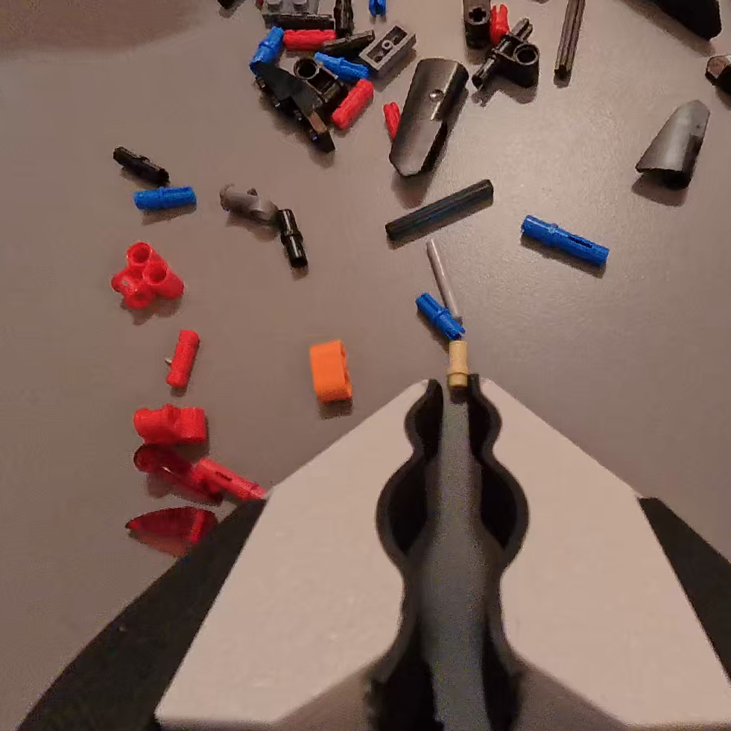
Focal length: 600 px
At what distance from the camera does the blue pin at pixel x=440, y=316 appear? 15.7cm.
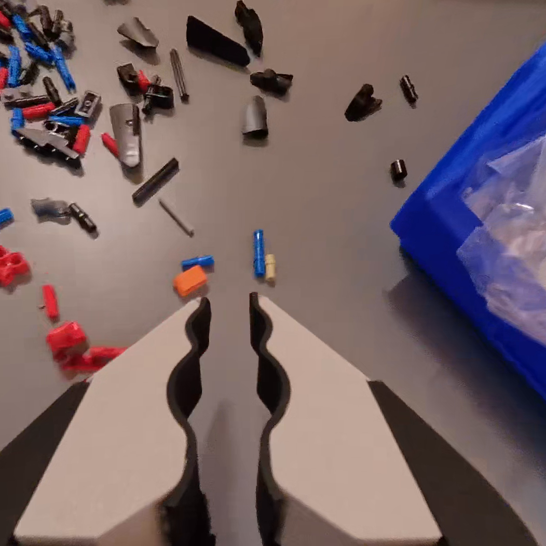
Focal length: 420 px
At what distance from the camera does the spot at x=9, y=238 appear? 19.1cm.
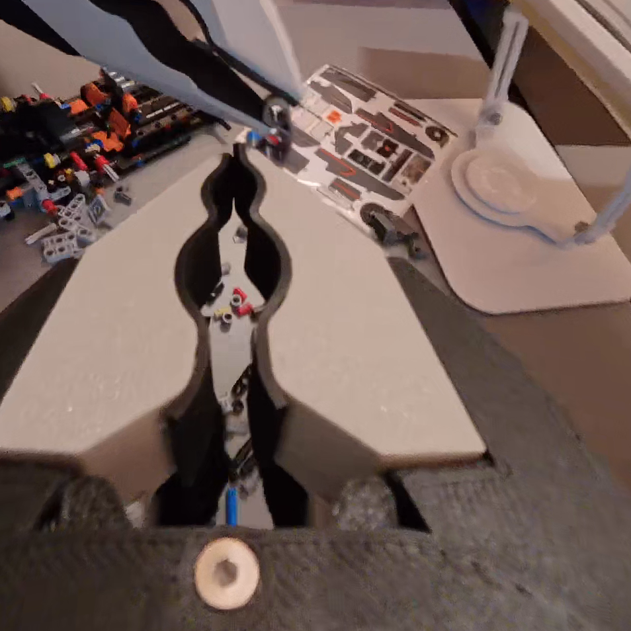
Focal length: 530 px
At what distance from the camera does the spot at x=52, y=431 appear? 6.6cm.
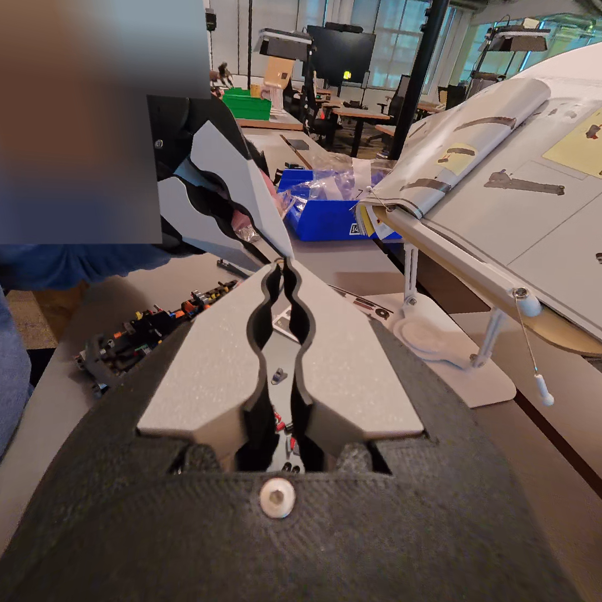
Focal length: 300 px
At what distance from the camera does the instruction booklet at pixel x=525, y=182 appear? 32.3cm.
